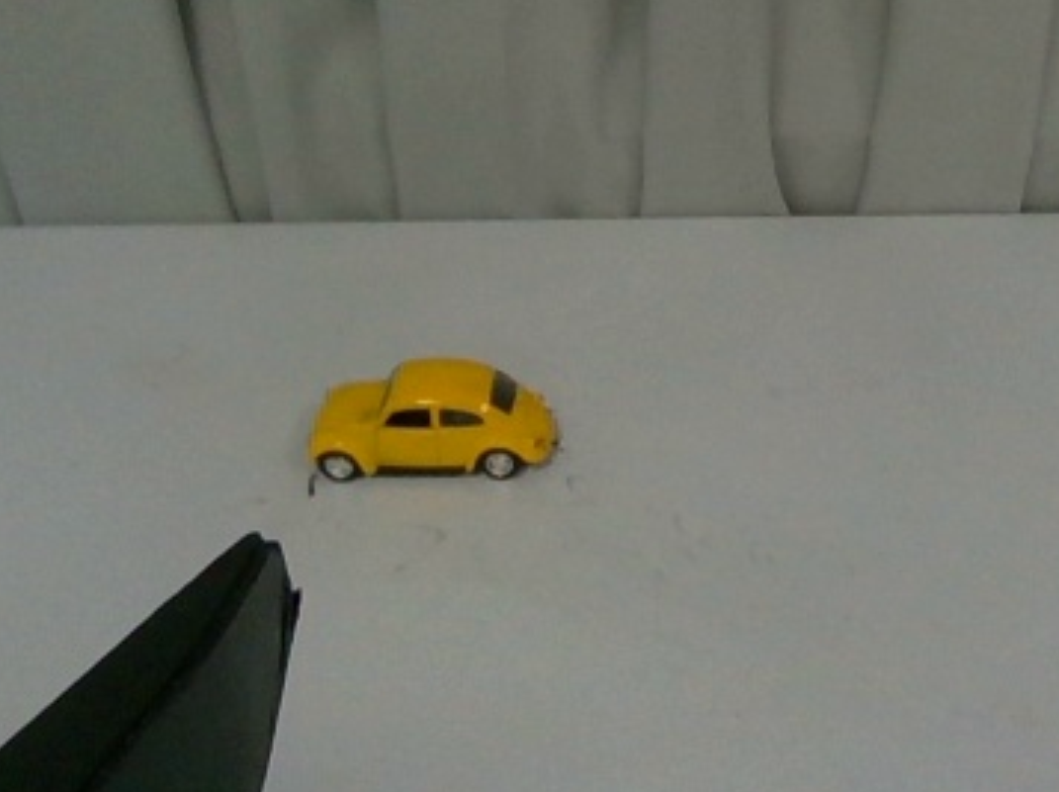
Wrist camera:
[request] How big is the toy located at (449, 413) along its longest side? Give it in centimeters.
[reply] 9.7 centimeters
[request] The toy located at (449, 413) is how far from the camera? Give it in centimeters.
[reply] 47.0 centimeters
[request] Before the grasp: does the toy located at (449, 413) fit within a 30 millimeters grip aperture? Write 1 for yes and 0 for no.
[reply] 0
